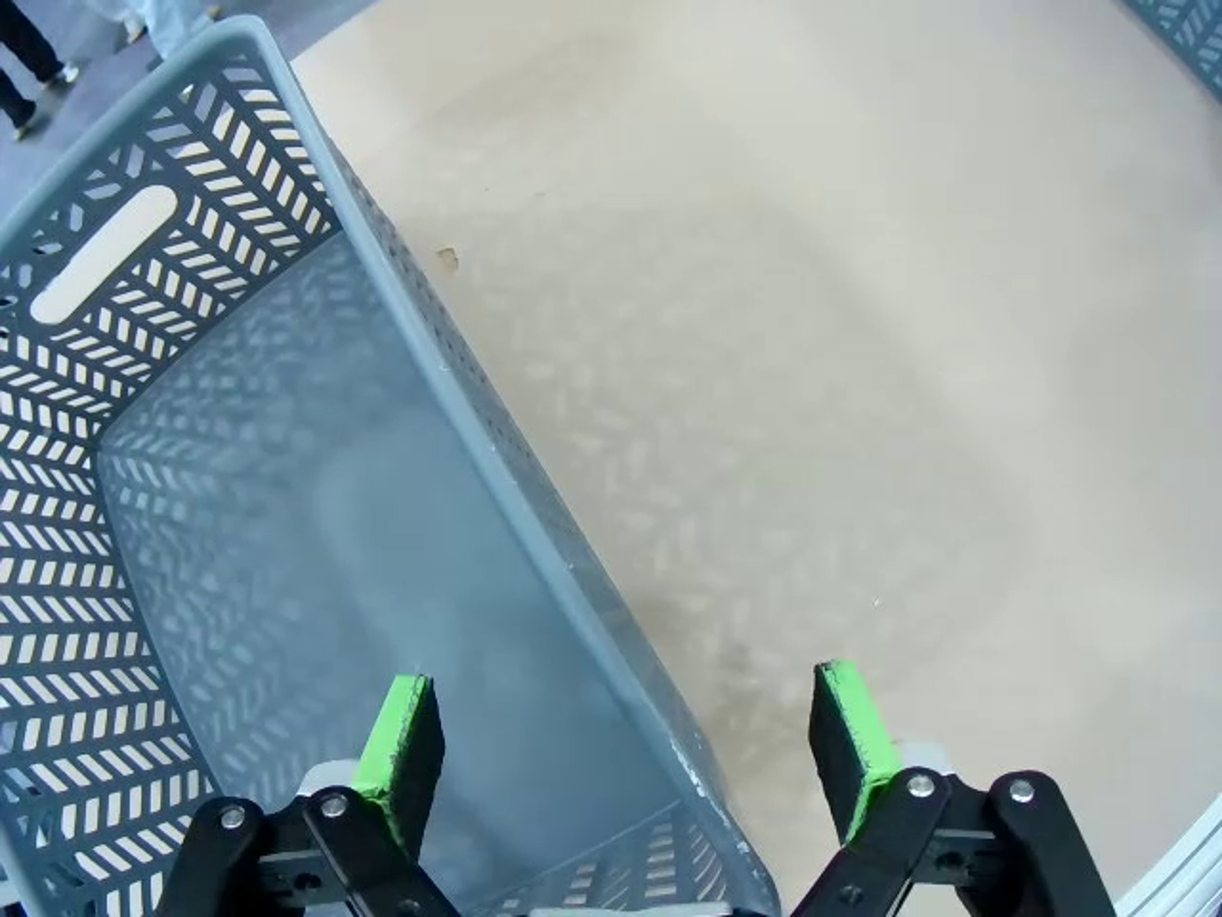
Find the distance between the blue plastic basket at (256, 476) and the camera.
About 27.3 centimetres.
